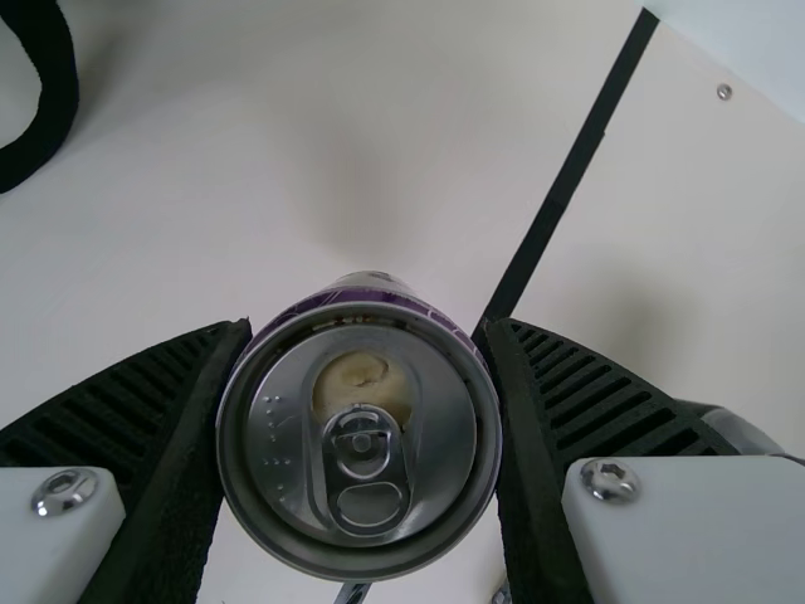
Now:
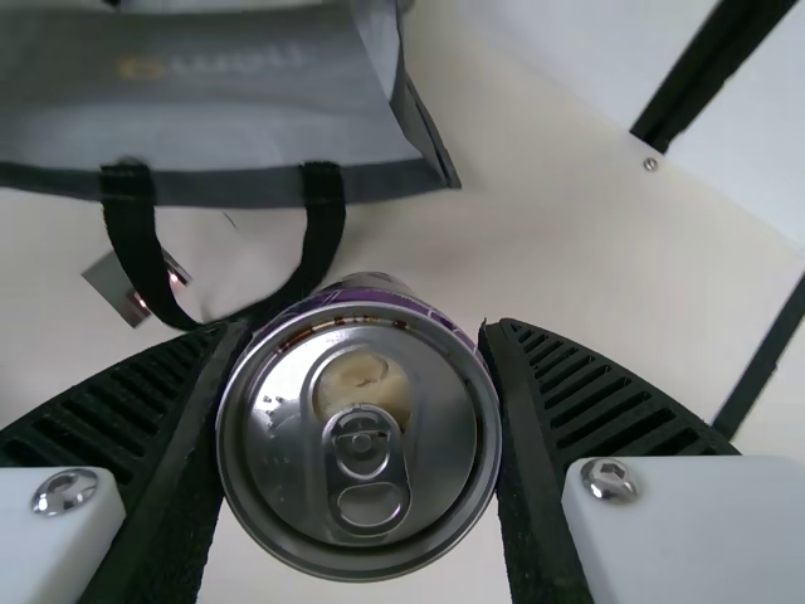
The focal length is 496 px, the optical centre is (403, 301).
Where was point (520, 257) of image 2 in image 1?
[331, 43]
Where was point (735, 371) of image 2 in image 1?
[568, 143]
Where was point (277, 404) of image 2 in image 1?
moved
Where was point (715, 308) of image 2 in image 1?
[548, 77]
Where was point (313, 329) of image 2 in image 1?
moved
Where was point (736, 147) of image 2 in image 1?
out of view
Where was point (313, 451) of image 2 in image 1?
moved
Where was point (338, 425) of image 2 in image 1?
moved
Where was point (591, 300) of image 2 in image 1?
[417, 84]
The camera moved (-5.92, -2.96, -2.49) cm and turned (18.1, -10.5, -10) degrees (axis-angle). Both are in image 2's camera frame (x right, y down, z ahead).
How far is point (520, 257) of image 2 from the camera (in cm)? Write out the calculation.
In image 1: (331, 43)
Lens distortion: small
With the camera's turn undone = (331, 43) rotated by (-18.1, 10.5, 10) degrees = (454, 219)
Disparity in x = 454 - 520 = -66 px
Pixels from centre = 454 - 403 = 51 px
Depth = (focal length * move right - pixels from centre * move ahead) / disparity = (496 * (-5.92) - 51 * (-2.49)) / (-66) = (-2936.32 - (-126.99)) / (-66) = -2809.33 / (-66) = 42.6 cm
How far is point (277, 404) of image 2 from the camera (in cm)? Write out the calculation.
In image 1: it moved, so can't triangulate
Depth: about 9.4 cm
